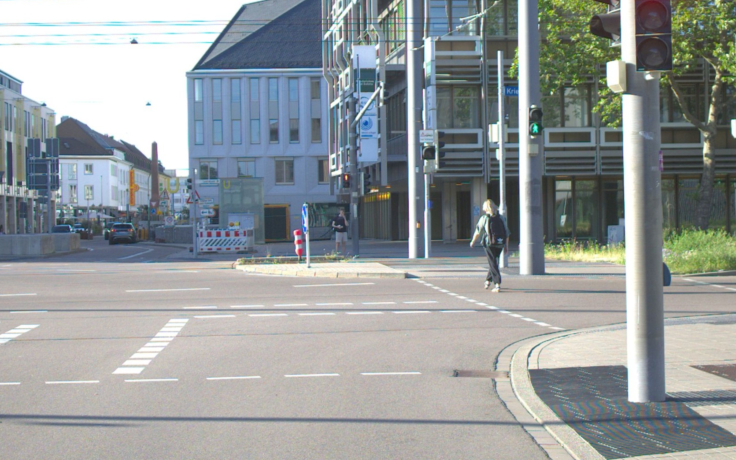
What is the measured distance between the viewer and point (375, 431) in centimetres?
1020

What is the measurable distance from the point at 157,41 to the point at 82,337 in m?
20.2

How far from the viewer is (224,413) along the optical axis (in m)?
11.1

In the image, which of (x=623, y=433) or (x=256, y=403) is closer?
(x=623, y=433)

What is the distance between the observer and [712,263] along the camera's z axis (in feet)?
98.7

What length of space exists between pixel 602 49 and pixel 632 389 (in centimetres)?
4921

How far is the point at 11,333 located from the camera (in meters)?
18.1

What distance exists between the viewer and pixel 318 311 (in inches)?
837

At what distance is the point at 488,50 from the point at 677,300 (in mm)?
42986

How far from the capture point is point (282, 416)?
35.7 feet

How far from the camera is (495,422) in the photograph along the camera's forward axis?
1079cm

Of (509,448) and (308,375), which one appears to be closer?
(509,448)

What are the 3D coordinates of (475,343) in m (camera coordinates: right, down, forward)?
(1.19, 1.24, 16.61)

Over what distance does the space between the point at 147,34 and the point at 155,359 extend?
23.0 m

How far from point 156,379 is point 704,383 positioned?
4731 millimetres

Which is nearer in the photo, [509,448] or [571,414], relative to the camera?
[509,448]

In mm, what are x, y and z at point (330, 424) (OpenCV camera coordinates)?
(-263, 1343, 10492)

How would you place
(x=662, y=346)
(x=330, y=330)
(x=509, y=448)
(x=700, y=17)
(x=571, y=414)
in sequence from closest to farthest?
(x=509, y=448) < (x=571, y=414) < (x=662, y=346) < (x=330, y=330) < (x=700, y=17)

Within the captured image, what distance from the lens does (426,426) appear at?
10442 millimetres

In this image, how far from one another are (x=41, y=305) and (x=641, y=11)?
41.7m

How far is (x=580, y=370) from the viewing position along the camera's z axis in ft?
45.8

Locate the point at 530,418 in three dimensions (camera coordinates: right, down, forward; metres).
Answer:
(1.18, 1.37, 11.01)

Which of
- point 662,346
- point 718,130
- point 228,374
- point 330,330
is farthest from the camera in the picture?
point 718,130
